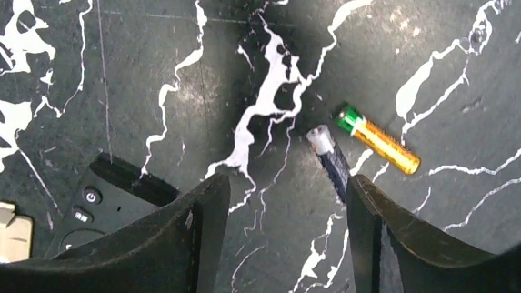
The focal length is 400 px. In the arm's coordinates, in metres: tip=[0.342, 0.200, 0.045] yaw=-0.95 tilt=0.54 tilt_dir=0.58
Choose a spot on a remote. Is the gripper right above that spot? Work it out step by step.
Remote: at (119, 195)
Going straight down, the gripper lands at: (286, 150)
Gap right in the image ≈ -0.071 m
Gap up in the image ≈ -0.014 m
Image right, in the arm's axes = (cos(yaw), sin(yaw)) = (cos(-0.95), sin(-0.95)) = (0.582, -0.813)
Image up, in the arm's axes = (-sin(yaw), cos(yaw)) = (0.813, 0.582)
Move = gap right × image right + gap up × image up = -0.071 × (0.582, -0.813) + (-0.014) × (0.813, 0.582) = (-0.053, 0.050) m
New position = tip + move = (0.342, 0.200) + (-0.053, 0.050) = (0.289, 0.250) m
Length of the move = √((-0.053)² + 0.050²) = 0.073 m
Lined up (within 0.02 m)? 0.073 ≥ 0.02, so no
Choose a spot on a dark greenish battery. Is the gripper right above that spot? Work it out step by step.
Dark greenish battery: at (352, 121)
Going straight down, the gripper lands at: (286, 150)
Gap right in the image ≈ 0.028 m
Gap up in the image ≈ 0.015 m
Image right, in the arm's axes = (cos(yaw), sin(yaw)) = (cos(-0.95), sin(-0.95)) = (0.582, -0.813)
Image up, in the arm's axes = (-sin(yaw), cos(yaw)) = (0.813, 0.582)
Move = gap right × image right + gap up × image up = 0.028 × (0.582, -0.813) + 0.015 × (0.813, 0.582) = (0.028, -0.014) m
New position = tip + move = (0.342, 0.200) + (0.028, -0.014) = (0.370, 0.186) m
Length of the move = √(0.028² + (-0.014)²) = 0.031 m
Lined up (within 0.02 m)? 0.031 ≥ 0.02, so no
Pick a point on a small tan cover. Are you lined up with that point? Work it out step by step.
Small tan cover: at (4, 228)
Going straight down, the gripper lands at: (286, 150)
Gap right in the image ≈ -0.134 m
Gap up in the image ≈ -0.037 m
Image right, in the arm's axes = (cos(yaw), sin(yaw)) = (cos(-0.95), sin(-0.95)) = (0.582, -0.813)
Image up, in the arm's axes = (-sin(yaw), cos(yaw)) = (0.813, 0.582)
Move = gap right × image right + gap up × image up = -0.134 × (0.582, -0.813) + (-0.037) × (0.813, 0.582) = (-0.108, 0.087) m
New position = tip + move = (0.342, 0.200) + (-0.108, 0.087) = (0.234, 0.287) m
Length of the move = √((-0.108)² + 0.087²) = 0.139 m
Lined up (within 0.02 m)? 0.139 ≥ 0.02, so no
